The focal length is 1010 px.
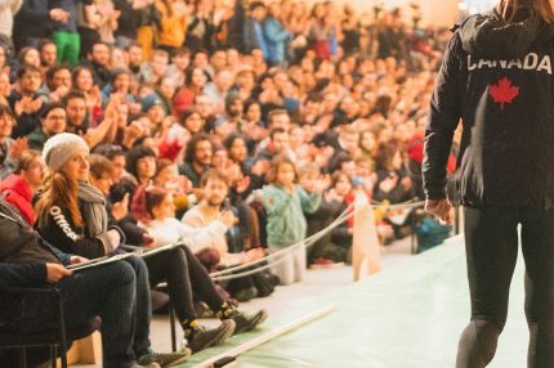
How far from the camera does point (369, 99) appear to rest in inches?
427

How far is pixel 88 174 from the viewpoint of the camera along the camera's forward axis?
479 centimetres

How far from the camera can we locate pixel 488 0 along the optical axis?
22.3 metres

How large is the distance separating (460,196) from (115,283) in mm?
1868

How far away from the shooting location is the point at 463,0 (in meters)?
22.1

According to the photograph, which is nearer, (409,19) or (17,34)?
(17,34)

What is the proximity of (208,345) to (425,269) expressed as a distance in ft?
6.31

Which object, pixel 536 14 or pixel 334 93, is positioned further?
pixel 334 93

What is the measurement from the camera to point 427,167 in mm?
2912

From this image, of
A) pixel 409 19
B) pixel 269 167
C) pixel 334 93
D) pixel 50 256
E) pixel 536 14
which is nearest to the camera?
pixel 536 14

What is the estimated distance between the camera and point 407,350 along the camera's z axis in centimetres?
424

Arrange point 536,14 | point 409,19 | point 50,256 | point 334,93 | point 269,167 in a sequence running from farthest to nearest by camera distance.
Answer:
point 409,19 > point 334,93 > point 269,167 > point 50,256 > point 536,14

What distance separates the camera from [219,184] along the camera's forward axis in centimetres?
644

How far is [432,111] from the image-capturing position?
113 inches

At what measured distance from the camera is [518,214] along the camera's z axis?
269cm

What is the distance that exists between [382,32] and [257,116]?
635 centimetres

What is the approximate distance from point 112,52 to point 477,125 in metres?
5.76

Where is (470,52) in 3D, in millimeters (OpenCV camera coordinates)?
(537, -366, 2778)

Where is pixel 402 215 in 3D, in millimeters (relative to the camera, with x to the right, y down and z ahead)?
(1075, 269, 8610)

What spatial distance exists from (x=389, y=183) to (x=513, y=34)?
19.7 feet

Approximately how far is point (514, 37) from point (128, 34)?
7.21 metres

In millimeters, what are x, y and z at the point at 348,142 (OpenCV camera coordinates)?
(644, -376, 9071)
